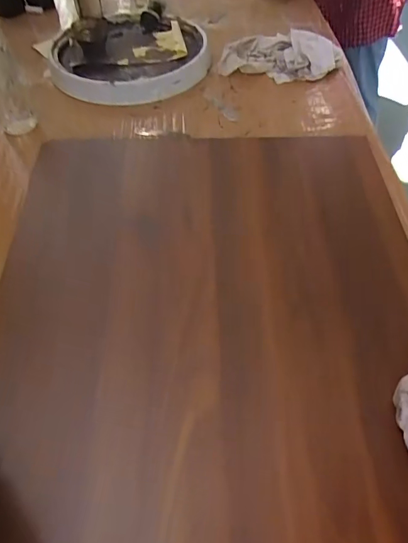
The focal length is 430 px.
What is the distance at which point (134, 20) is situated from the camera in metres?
0.963

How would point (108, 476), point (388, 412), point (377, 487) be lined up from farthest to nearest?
1. point (108, 476)
2. point (388, 412)
3. point (377, 487)

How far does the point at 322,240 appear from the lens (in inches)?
22.49

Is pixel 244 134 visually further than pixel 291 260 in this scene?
Yes

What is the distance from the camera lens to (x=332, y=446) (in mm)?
389

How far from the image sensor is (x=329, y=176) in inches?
25.15

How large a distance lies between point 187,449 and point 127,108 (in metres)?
0.620

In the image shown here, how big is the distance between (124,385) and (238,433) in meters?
0.162

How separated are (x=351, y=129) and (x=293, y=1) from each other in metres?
0.718

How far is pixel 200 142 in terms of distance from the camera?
0.675 m

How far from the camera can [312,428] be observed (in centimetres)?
40.1

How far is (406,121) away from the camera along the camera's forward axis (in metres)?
2.391

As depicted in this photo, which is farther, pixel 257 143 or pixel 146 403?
pixel 257 143

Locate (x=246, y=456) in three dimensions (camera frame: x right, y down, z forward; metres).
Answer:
(0.040, 0.172, 0.383)

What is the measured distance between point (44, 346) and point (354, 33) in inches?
58.07

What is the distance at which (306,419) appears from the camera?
407 millimetres

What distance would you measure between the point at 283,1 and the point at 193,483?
49.36 inches

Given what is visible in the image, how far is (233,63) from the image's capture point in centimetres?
83.9

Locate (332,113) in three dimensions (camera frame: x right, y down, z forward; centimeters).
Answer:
(23.1, -28.1, 76.5)

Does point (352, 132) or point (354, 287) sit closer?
point (354, 287)

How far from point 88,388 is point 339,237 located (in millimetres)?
372

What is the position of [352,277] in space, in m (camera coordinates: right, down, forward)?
(0.188, 0.007, 0.524)

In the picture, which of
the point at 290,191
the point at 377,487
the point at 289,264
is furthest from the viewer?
the point at 290,191
